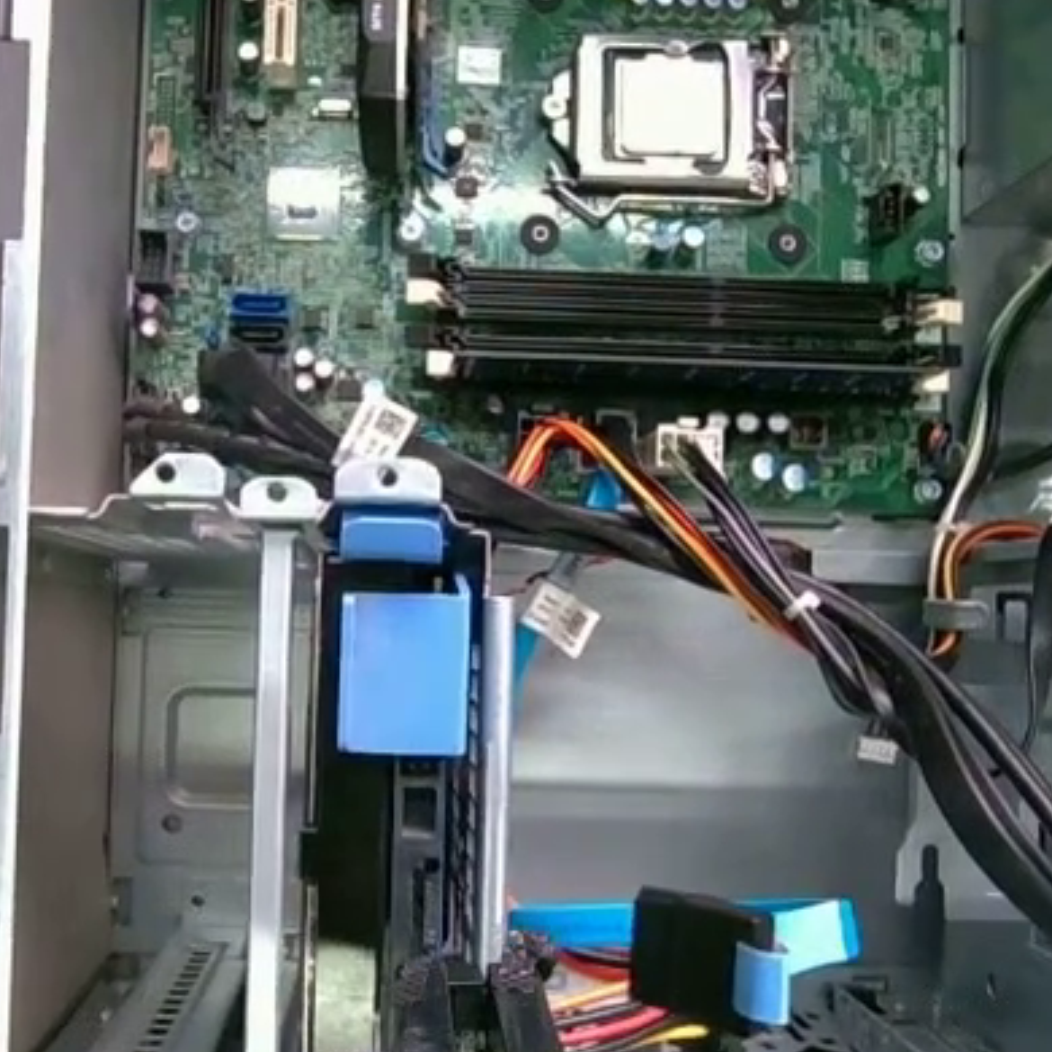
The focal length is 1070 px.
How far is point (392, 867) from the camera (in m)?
0.18
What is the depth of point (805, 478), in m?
0.31
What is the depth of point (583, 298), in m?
0.31
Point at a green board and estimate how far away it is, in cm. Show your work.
Position in the image: (869, 60)
Edges: (144, 192), (945, 226)
Size in the image = sqrt((945 - 144)^2 + (226 - 192)^2) = 802 px
Actual size ≈ 24.2 cm
Depth = focal length * actual size / size in the image = 1070 * 24.2 / 802 = 32.3 cm
